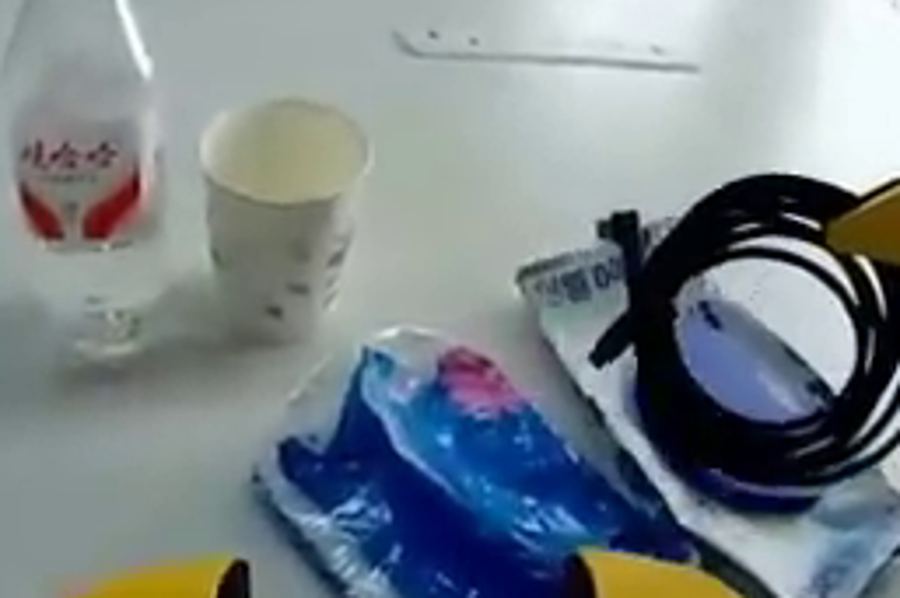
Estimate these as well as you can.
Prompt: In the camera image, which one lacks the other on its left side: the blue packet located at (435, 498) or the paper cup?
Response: the paper cup

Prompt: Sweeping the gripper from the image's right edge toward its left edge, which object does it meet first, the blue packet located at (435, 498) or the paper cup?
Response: the blue packet

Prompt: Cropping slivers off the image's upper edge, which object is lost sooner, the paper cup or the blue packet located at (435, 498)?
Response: the paper cup

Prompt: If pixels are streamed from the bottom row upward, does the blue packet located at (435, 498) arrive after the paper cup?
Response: no

